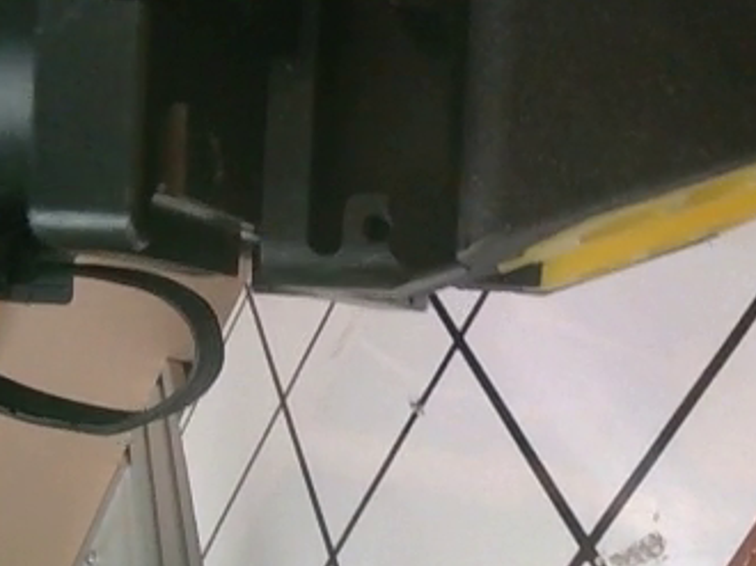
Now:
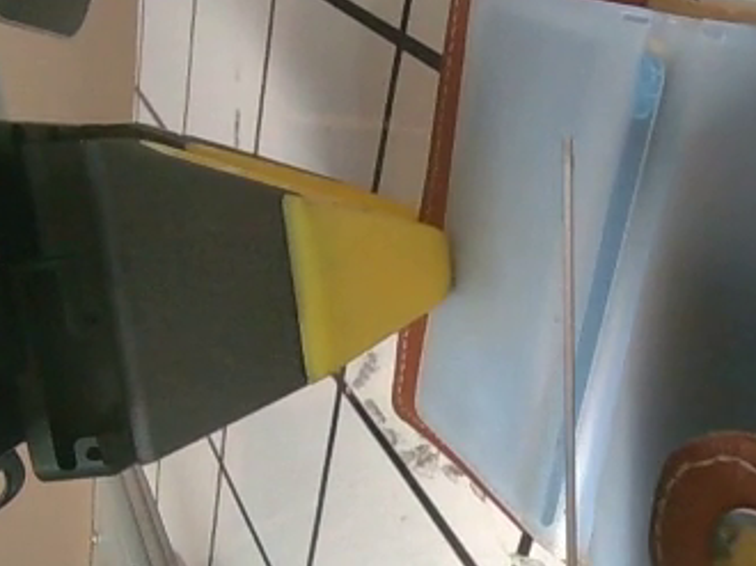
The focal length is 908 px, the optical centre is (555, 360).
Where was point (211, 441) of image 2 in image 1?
[324, 526]
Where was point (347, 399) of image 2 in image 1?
out of view
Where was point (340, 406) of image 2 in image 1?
out of view
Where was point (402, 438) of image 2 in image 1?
out of view
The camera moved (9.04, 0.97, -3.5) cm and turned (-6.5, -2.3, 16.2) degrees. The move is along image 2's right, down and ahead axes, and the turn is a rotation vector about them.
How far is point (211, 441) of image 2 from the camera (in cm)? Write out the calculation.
Same point in image 1: (324, 526)
Lens distortion: small
Corrected for the turn = (324, 526) rotated by (6.5, 2.3, -16.2) degrees = (405, 473)
Shift in x = 405 − 211 = 194 px
Pixels from centre = 405 − 555 = -150 px
Depth = (focal length × move right − pixels from centre × move ahead) / shift = (908 × 9.04 − (-150) × (-3.5)) / 194 = (8208.32 − 525) / 194 = 7683.32 / 194 = 39.6 cm
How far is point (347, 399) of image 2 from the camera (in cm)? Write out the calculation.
Same point in image 1: out of view, so can't triangulate
Depth by eye ≈ 26.6 cm
